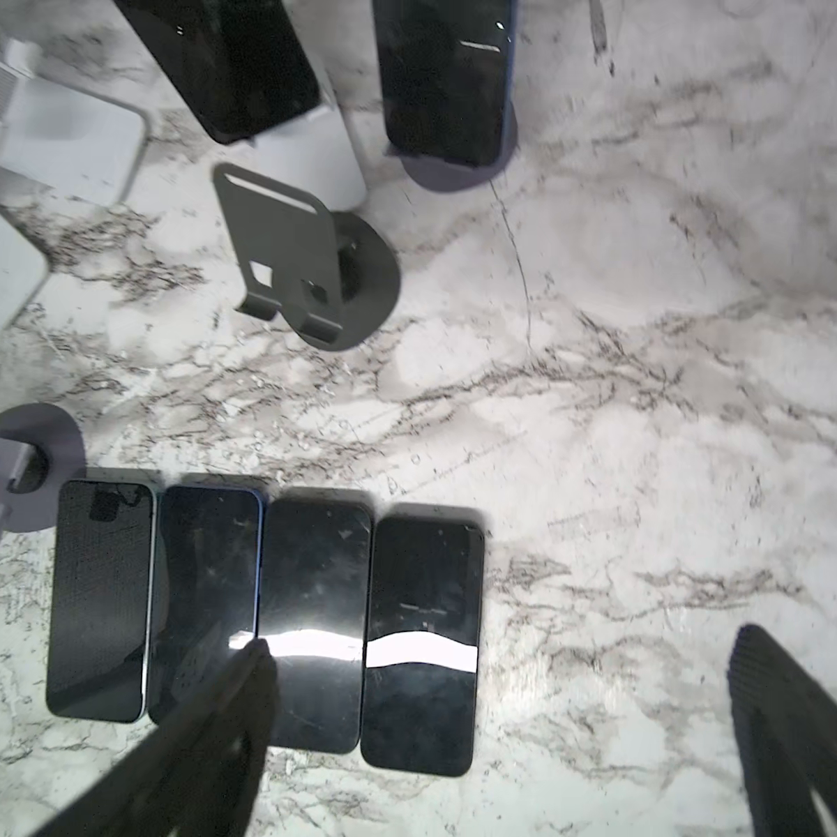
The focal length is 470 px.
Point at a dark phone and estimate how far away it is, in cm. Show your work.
Pixel: (203, 612)
Endpoints: (152, 602), (256, 608)
Size in pixels = sqrt((256 - 152)**2 + (608 - 602)**2) = 104 px
True size ~ 7.0 cm
Distance from the camera = focal length * true size / size in pixels = 470 * 7.0 / 104 = 31.6 cm
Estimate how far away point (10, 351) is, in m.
0.334
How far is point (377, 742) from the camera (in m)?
0.294
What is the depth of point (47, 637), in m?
0.321
